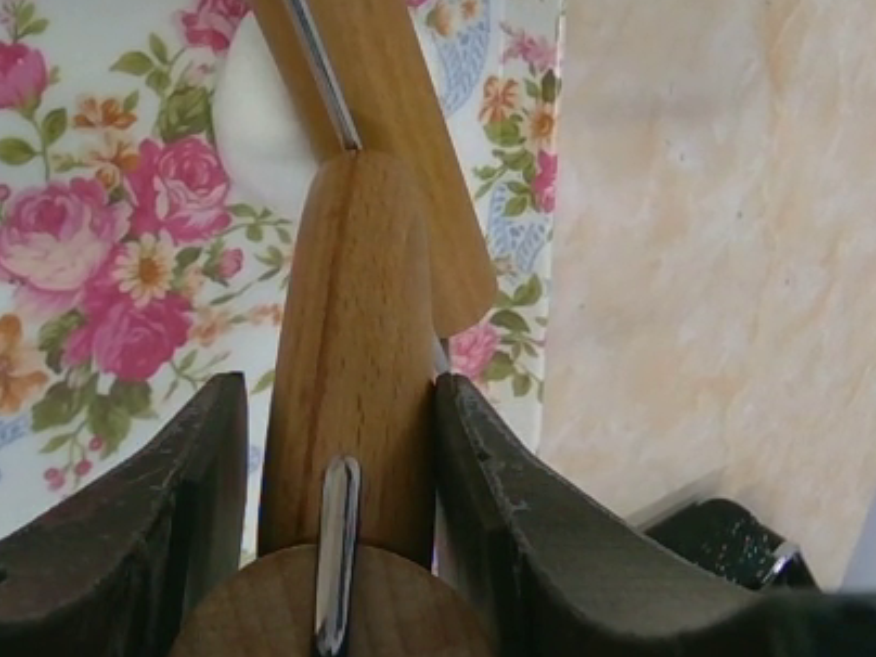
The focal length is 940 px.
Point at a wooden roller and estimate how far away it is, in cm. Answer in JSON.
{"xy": [352, 378], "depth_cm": 12.9}
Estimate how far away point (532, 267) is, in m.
0.295
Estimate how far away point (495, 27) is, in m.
0.265
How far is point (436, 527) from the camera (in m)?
0.127
